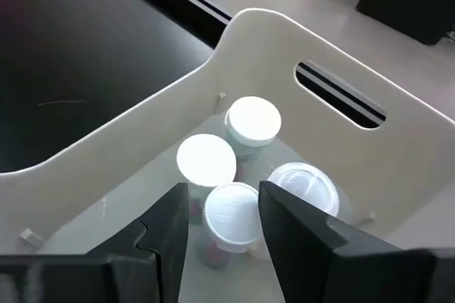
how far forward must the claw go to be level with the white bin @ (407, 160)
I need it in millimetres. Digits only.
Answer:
32
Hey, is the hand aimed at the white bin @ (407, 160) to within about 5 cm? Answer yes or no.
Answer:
No.
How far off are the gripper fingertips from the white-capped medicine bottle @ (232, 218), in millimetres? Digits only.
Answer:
8
